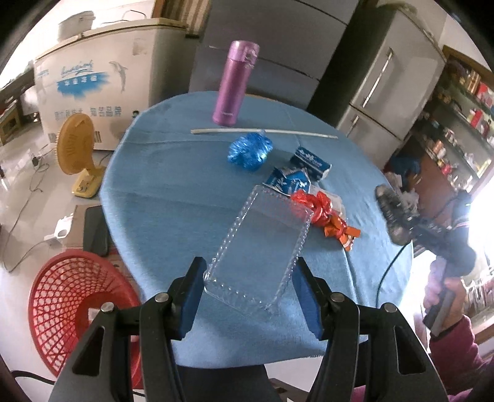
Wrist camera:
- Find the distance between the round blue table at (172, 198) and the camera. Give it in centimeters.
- 27.1cm
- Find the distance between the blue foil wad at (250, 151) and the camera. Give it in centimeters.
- 31.9cm
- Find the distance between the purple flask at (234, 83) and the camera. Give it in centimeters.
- 36.3cm
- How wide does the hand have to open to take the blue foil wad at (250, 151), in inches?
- 2.5in
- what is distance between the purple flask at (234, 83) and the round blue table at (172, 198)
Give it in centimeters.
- 30.1cm
